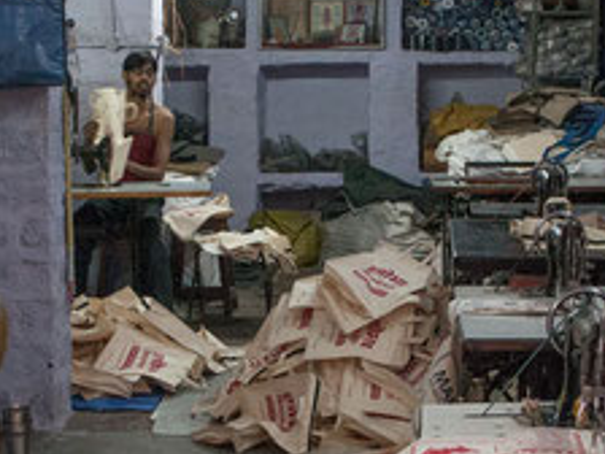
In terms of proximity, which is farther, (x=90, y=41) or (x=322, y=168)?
(x=322, y=168)

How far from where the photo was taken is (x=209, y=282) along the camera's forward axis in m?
10.4

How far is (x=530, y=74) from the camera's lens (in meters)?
11.7

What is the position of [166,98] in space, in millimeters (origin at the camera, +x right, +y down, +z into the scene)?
(-1295, -1216, 13004)

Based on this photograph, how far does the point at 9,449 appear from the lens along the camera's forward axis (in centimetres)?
638

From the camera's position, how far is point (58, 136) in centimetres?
699

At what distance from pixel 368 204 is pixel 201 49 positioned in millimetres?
2581

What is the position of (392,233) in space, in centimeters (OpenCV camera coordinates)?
(69, 5, 1054)

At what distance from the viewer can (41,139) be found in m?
6.82

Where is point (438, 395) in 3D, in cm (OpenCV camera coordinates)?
(58, 72, 589)

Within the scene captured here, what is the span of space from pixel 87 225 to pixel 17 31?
106 inches

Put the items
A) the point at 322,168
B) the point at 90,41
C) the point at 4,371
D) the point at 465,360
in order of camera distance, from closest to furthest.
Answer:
the point at 465,360 < the point at 4,371 < the point at 90,41 < the point at 322,168

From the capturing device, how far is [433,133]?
12.3 meters

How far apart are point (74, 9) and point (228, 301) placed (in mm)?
2770

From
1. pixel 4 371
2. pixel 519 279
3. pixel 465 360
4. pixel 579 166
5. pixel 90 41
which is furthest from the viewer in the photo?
pixel 90 41

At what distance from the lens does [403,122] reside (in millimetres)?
12921

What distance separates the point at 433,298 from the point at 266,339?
86 centimetres

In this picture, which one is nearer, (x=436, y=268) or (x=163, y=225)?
(x=436, y=268)

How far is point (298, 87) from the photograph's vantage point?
44.4 ft

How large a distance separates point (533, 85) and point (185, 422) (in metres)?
5.78

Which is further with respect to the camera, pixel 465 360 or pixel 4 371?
pixel 4 371

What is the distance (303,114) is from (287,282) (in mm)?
2785

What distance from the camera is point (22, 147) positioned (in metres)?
6.84
